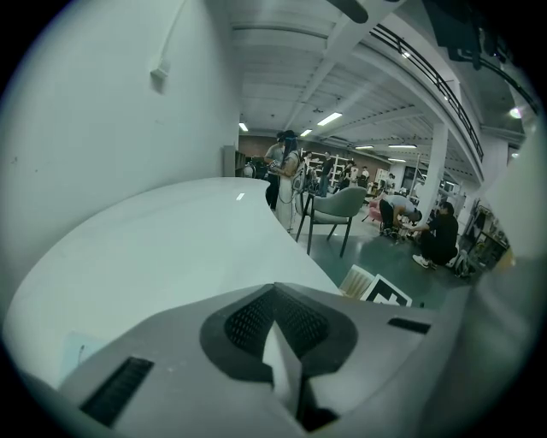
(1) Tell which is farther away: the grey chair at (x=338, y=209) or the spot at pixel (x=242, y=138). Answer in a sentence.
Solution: Of the grey chair at (x=338, y=209) and the spot at pixel (x=242, y=138), the more distant from the viewpoint is the spot at pixel (x=242, y=138).
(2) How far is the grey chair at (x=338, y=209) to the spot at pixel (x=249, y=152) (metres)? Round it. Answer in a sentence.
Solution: The real-world distance between the grey chair at (x=338, y=209) and the spot at pixel (x=249, y=152) is approximately 4.9 metres.
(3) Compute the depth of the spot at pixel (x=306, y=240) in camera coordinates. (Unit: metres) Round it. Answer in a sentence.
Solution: Along the camera's viewing axis, the spot at pixel (x=306, y=240) is 1.6 metres out.
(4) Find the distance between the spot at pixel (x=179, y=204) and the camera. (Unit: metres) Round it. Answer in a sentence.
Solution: The distance between the lens and the spot at pixel (x=179, y=204) is 0.3 metres.
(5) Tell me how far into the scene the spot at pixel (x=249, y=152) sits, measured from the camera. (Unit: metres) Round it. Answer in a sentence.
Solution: The scene depth at the spot at pixel (x=249, y=152) is 4.8 metres.
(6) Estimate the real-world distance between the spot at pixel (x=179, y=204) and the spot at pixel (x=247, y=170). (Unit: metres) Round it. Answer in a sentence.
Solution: The vector from the spot at pixel (x=179, y=204) to the spot at pixel (x=247, y=170) has a length of 1.6 metres.
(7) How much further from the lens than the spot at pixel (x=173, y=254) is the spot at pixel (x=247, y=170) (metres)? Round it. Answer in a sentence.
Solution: The spot at pixel (x=247, y=170) is more remote from the camera than the spot at pixel (x=173, y=254) by 1.6 metres.
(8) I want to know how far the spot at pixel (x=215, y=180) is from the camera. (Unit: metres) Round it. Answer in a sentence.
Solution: Judging by eye, the spot at pixel (x=215, y=180) is 0.7 metres from the camera.
